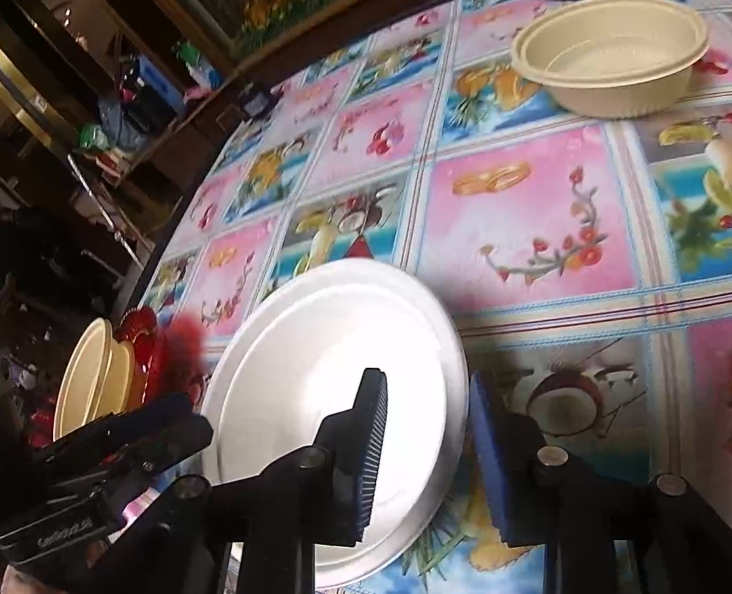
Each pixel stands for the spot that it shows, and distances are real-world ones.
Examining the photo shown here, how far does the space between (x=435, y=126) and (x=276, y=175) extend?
0.207 m

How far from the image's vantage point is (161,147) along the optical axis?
1.568 m

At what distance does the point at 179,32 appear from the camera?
1305 millimetres

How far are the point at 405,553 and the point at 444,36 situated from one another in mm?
518

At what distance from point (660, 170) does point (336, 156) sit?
0.295 m

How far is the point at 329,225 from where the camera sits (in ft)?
1.065

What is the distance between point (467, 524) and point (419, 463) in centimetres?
3.6

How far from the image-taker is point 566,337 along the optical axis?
16.9 cm

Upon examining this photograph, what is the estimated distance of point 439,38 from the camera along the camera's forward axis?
424mm

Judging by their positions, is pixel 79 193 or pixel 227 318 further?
pixel 79 193

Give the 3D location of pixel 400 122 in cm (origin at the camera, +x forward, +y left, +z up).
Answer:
(35.1, -2.9, 16.2)

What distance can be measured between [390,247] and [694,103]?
0.235 metres

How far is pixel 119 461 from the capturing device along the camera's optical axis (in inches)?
5.81

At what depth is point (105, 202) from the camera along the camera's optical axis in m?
1.979

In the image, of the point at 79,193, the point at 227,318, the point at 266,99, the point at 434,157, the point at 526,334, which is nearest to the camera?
the point at 526,334

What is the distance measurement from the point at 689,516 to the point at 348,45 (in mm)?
736

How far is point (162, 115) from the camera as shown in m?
1.560

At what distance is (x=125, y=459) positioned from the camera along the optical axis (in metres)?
0.151

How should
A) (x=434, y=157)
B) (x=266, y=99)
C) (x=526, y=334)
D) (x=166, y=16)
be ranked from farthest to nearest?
1. (x=166, y=16)
2. (x=266, y=99)
3. (x=434, y=157)
4. (x=526, y=334)

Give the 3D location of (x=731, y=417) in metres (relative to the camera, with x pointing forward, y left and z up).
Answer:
(0.105, -0.140, -0.051)

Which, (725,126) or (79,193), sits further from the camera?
(79,193)

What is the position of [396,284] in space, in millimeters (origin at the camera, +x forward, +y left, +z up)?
(173, -13, 5)

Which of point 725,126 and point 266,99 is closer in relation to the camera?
point 725,126
